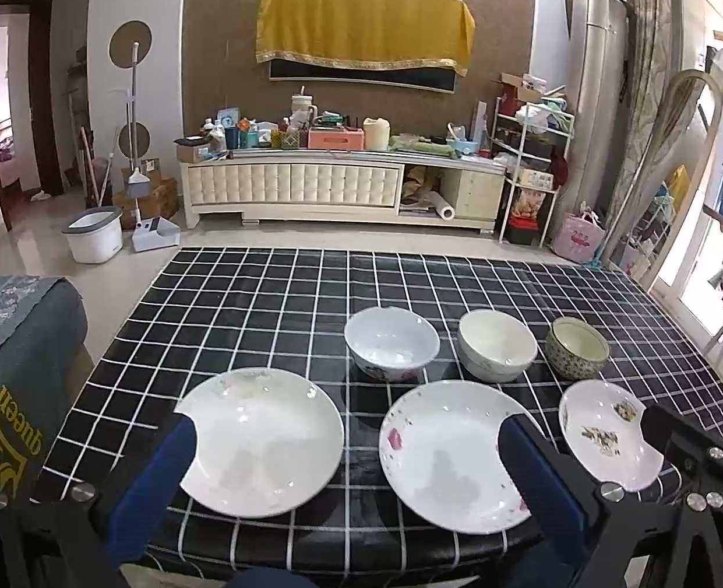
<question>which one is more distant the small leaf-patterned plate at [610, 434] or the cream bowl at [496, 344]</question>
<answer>the cream bowl</answer>
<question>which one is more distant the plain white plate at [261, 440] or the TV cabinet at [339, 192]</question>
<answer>the TV cabinet</answer>
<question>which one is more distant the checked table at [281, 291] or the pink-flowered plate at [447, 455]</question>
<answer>the checked table</answer>
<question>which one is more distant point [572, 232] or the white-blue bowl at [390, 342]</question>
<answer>point [572, 232]</answer>
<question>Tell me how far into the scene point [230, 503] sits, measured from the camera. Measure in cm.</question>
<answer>26.2 centimetres</answer>
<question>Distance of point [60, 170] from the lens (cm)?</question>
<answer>233.4 centimetres</answer>
